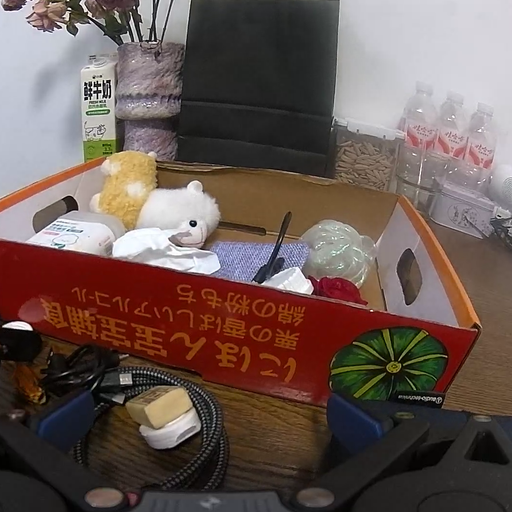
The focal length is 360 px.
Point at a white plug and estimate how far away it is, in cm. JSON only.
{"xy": [169, 434], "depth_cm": 15.2}
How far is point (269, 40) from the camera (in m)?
0.441
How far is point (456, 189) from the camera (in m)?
0.453
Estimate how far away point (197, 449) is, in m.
0.165
